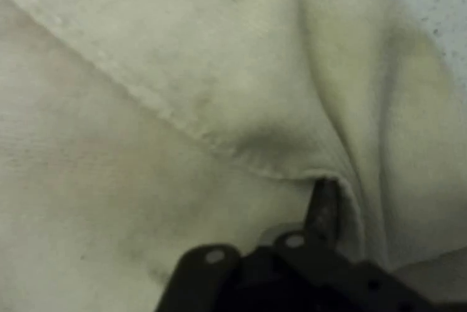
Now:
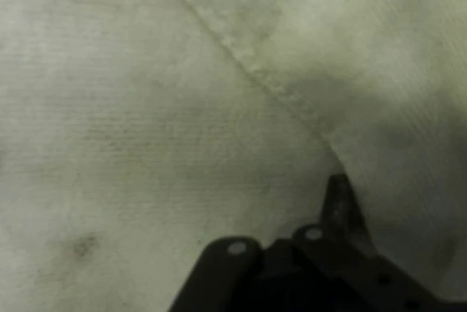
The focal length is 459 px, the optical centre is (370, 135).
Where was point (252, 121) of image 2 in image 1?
[141, 153]
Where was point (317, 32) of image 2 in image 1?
[201, 82]
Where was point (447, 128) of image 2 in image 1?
[313, 177]
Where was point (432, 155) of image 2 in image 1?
[298, 200]
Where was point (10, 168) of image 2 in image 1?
out of view
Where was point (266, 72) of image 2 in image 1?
[155, 112]
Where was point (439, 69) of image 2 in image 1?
[308, 124]
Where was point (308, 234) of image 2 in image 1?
on the gripper
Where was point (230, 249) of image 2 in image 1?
on the gripper
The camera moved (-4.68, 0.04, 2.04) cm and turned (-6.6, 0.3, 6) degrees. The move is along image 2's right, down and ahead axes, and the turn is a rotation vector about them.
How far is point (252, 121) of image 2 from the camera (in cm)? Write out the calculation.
In image 1: (141, 153)
Lens distortion: small
With the camera's turn undone = (141, 153) rotated by (6.6, -0.3, -6) degrees = (139, 124)
Shift in x = 139 - 252 = -113 px
Pixels from centre = 139 - 370 = -231 px
Depth = (focal length * move right - pixels from centre * move ahead) / shift = (459 * (-4.68) - (-231) * 2.04) / (-113) = (-2148.12 - (-471.24)) / (-113) = -1676.88 / (-113) = 14.8 cm
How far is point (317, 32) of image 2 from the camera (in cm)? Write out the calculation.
In image 1: (201, 82)
Lens distortion: small
With the camera's turn undone = (201, 82) rotated by (6.6, -0.3, -6) degrees = (188, 46)
Shift in x = 188 - 317 = -129 px
Pixels from centre = 188 - 370 = -182 px
Depth = (focal length * move right - pixels from centre * move ahead) / shift = (459 * (-4.68) - (-182) * 2.04) / (-129) = (-2148.12 - (-371.28)) / (-129) = -1776.84 / (-129) = 13.8 cm
